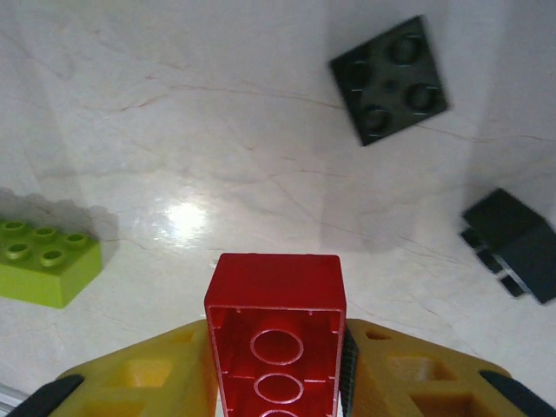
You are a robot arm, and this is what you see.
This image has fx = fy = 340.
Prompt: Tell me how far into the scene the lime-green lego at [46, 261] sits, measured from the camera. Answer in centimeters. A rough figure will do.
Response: 15cm

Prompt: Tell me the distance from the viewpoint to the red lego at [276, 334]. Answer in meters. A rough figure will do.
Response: 0.08m

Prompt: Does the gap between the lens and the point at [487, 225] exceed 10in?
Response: no

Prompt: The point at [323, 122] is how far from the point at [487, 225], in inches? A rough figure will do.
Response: 3in

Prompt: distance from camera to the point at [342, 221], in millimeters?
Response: 153mm

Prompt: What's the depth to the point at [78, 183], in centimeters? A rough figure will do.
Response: 16cm

